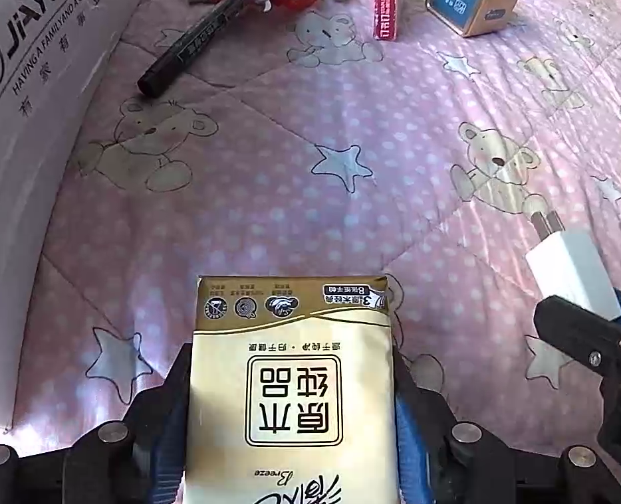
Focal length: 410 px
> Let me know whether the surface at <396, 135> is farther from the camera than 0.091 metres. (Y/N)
Y
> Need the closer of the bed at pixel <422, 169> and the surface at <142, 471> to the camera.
The surface at <142, 471>
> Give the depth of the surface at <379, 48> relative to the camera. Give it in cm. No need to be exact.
23 centimetres
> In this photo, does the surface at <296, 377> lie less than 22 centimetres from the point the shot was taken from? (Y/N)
Y
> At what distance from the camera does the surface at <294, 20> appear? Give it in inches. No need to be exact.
9 inches
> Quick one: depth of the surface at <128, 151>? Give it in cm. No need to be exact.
17 centimetres
